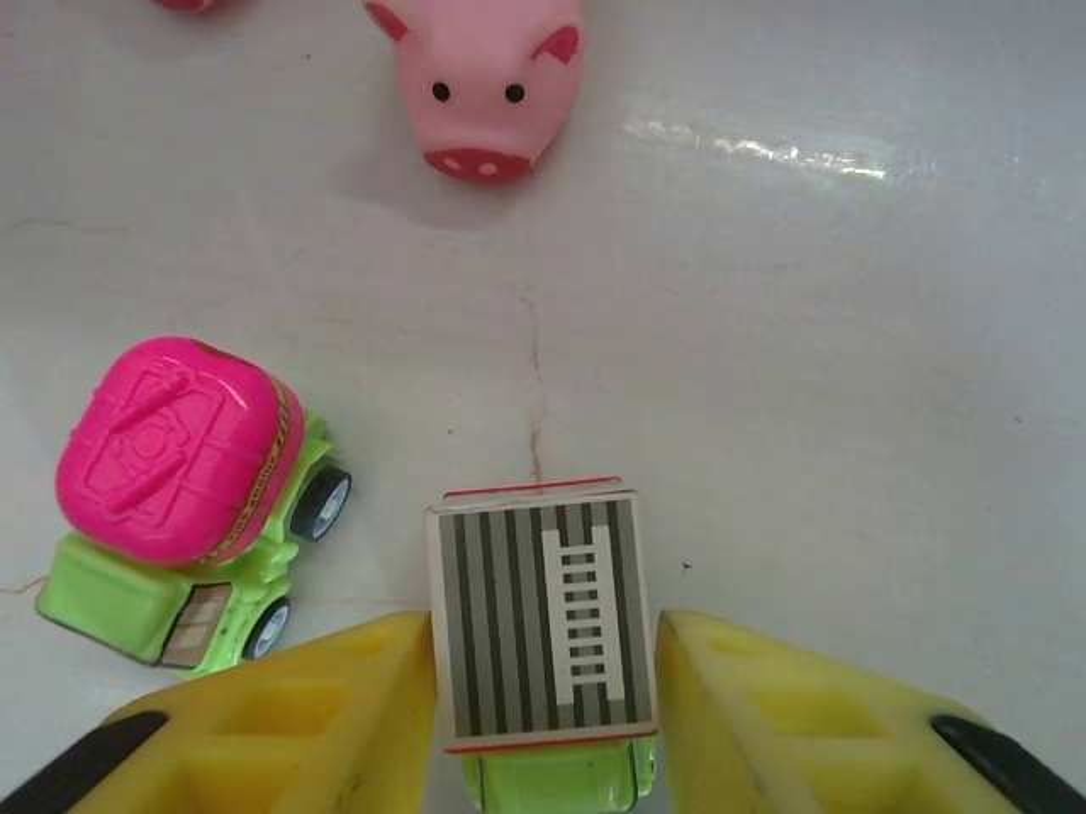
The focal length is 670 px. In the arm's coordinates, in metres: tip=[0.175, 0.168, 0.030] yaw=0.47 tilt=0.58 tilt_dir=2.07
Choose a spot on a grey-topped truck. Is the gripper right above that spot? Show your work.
Grey-topped truck: pixel (540, 584)
Spot straight below the gripper: (549, 645)
Gap right in the image ≈ -0.001 m
Gap up in the image ≈ 0.011 m
Image right, in the arm's axes = (cos(yaw), sin(yaw)) = (cos(0.47), sin(0.47)) = (0.892, 0.453)
Image up, in the arm's axes = (-sin(yaw), cos(yaw)) = (-0.453, 0.892)
Move = gap right × image right + gap up × image up = -0.001 × (0.892, 0.453) + 0.011 × (-0.453, 0.892) = (-0.006, 0.009) m
Target = tip + move = (0.175, 0.168) + (-0.006, 0.009) = (0.169, 0.177) m
Length of the move = √((-0.006)² + 0.009²) = 0.011 m
Lined up (within 0.02 m)? 0.011 < 0.02, so yes
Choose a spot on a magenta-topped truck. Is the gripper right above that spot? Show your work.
Magenta-topped truck: pixel (170, 450)
Spot straight below the gripper: (549, 645)
Gap right in the image ≈ -0.048 m
Gap up in the image ≈ 0.027 m
Image right, in the arm's axes = (cos(yaw), sin(yaw)) = (cos(0.47), sin(0.47)) = (0.892, 0.453)
Image up, in the arm's axes = (-sin(yaw), cos(yaw)) = (-0.453, 0.892)
Move = gap right × image right + gap up × image up = -0.048 × (0.892, 0.453) + 0.027 × (-0.453, 0.892) = (-0.055, 0.002) m
Target = tip + move = (0.175, 0.168) + (-0.055, 0.002) = (0.120, 0.170) m
Length of the move = √((-0.055)² + 0.002²) = 0.055 m
Lined up (within 0.02 m)? 0.055 ≥ 0.02, so no
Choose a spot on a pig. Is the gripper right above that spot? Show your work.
Pig: pixel (481, 77)
Spot straight below the gripper: (549, 645)
Gap right in the image ≈ -0.010 m
Gap up in the image ≈ 0.082 m
Image right, in the arm's axes = (cos(yaw), sin(yaw)) = (cos(0.47), sin(0.47)) = (0.892, 0.453)
Image up, in the arm's axes = (-sin(yaw), cos(yaw)) = (-0.453, 0.892)
Move = gap right × image right + gap up × image up = -0.010 × (0.892, 0.453) + 0.082 × (-0.453, 0.892) = (-0.046, 0.069) m
Target = tip + move = (0.175, 0.168) + (-0.046, 0.069) = (0.129, 0.237) m
Length of the move = √((-0.046)² + 0.069²) = 0.083 m
Lined up (within 0.02 m)? 0.083 ≥ 0.02, so no
